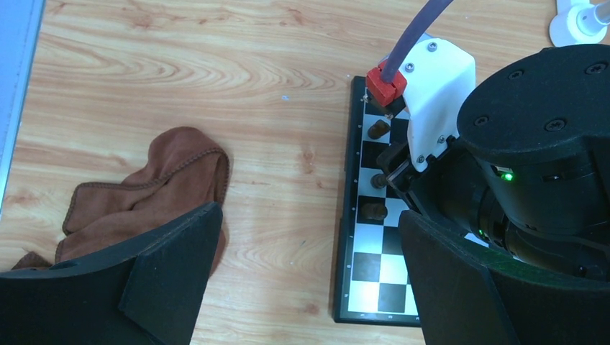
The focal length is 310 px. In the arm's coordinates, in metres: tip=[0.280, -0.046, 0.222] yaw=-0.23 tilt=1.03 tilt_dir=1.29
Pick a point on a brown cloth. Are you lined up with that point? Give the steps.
Brown cloth: at (115, 211)
Where the gripper would land if lowered vertically: (293, 219)
Offset right in the image ≈ -0.191 m
Offset up in the image ≈ 0.004 m
Image right, in the arm's axes = (cos(yaw), sin(yaw)) = (cos(-0.23), sin(-0.23)) = (0.974, -0.228)
Image up, in the arm's axes = (-sin(yaw), cos(yaw)) = (0.228, 0.974)
Move = offset right × image right + offset up × image up = -0.191 × (0.974, -0.228) + 0.004 × (0.228, 0.974) = (-0.185, 0.047) m
New position = tip + move = (0.280, -0.046) + (-0.185, 0.047) = (0.095, 0.001) m
Distance to move = √((-0.185)² + 0.047²) = 0.191 m
Lined up (within 0.02 m)? 0.191 ≥ 0.02, so no
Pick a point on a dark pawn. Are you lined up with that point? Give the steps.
Dark pawn: at (373, 210)
Where the gripper would land if lowered vertically: (293, 219)
Offset right in the image ≈ 0.085 m
Offset up in the image ≈ 0.012 m
Image right, in the arm's axes = (cos(yaw), sin(yaw)) = (cos(-0.23), sin(-0.23)) = (0.974, -0.228)
Image up, in the arm's axes = (-sin(yaw), cos(yaw)) = (0.228, 0.974)
Move = offset right × image right + offset up × image up = 0.085 × (0.974, -0.228) + 0.012 × (0.228, 0.974) = (0.086, -0.008) m
New position = tip + move = (0.280, -0.046) + (0.086, -0.008) = (0.366, -0.054) m
Distance to move = √(0.086² + (-0.008)²) = 0.086 m
Lined up (within 0.02 m)? 0.086 ≥ 0.02, so no
